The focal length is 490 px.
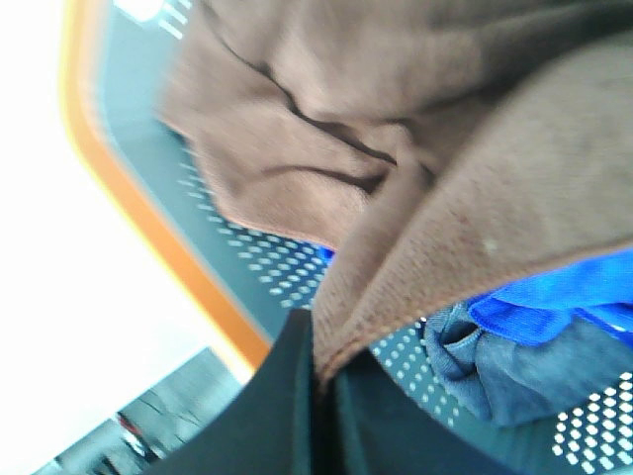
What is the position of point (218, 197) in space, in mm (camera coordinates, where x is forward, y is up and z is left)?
(314, 12, 62)

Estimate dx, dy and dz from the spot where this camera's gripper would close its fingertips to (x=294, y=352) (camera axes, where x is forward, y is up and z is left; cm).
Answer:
(-2.7, 0.6, 0.4)

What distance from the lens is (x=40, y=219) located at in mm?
371

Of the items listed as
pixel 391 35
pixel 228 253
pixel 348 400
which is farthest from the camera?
pixel 228 253

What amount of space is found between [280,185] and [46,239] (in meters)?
0.190

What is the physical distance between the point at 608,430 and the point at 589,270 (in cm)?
9.7

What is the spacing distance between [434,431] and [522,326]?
0.263 m

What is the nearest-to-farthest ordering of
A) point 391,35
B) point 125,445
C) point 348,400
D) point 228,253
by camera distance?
point 348,400
point 391,35
point 228,253
point 125,445

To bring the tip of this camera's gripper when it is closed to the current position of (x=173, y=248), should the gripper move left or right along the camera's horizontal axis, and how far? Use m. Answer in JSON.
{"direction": "left", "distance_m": 0.084}

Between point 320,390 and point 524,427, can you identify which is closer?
point 320,390

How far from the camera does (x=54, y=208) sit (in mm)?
382

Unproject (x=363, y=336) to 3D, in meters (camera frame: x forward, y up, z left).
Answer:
(0.091, -0.022, -0.009)

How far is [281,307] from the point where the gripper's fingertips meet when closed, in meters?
0.195

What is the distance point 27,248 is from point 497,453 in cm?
34.7

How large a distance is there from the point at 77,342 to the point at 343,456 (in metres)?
0.331

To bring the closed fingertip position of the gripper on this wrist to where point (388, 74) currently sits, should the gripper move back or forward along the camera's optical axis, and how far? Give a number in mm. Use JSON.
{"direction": "forward", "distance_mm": 141}

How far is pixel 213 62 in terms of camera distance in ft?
1.056

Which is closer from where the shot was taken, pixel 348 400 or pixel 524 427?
pixel 348 400

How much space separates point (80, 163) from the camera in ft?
0.978

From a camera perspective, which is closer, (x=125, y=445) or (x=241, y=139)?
(x=241, y=139)

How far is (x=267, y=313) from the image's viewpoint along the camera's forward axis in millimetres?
303

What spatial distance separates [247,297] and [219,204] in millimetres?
66

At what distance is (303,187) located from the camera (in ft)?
1.014

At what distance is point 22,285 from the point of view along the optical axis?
0.342 m

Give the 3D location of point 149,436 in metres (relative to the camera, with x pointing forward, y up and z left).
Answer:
(2.061, -0.924, 0.689)

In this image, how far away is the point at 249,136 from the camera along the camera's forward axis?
0.307 meters

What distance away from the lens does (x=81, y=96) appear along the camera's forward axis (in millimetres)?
303
